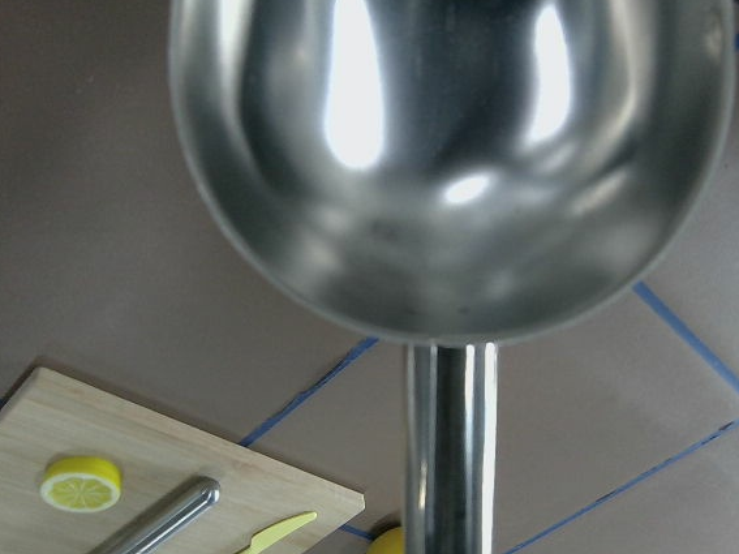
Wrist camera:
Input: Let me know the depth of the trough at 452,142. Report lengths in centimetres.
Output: 13.2 cm
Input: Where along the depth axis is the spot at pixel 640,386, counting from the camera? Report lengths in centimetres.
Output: 56.3 cm
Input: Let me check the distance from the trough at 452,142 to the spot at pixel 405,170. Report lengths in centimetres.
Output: 1.2 cm
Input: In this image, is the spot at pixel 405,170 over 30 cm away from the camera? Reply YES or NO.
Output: NO
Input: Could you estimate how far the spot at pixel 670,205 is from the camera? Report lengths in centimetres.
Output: 12.8 cm
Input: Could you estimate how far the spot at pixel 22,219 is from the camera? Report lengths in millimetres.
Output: 373 mm
